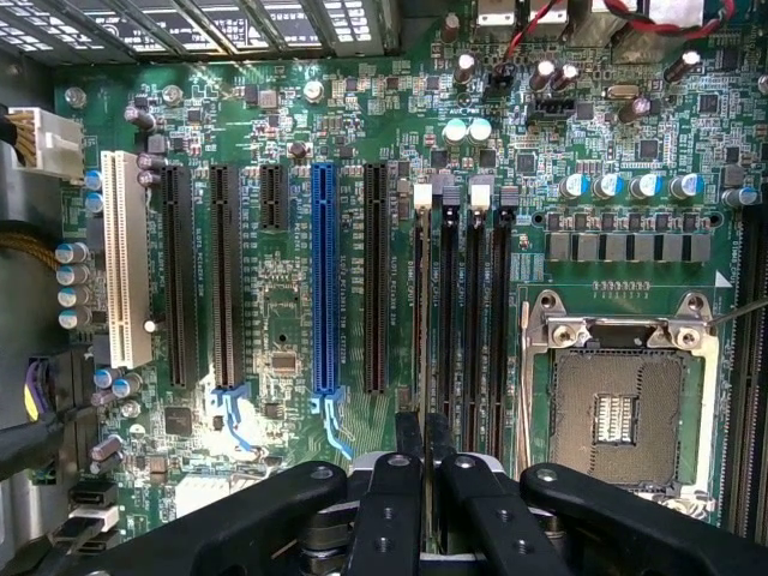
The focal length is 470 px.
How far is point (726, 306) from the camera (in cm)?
18.0
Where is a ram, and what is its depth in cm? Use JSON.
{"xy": [419, 312], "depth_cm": 18.8}
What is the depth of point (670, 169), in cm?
17.7
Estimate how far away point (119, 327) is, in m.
0.184
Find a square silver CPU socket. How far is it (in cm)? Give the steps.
Pixel: (618, 414)
Endpoints: (523, 385), (715, 397)
Apparent size = √((715 − 523)² + (397 − 385)²) = 192 px
Actual size ≈ 7.5 cm
Distance = focal length × actual size ÷ apparent size = 470 × 7.5 ÷ 192 = 18.4 cm
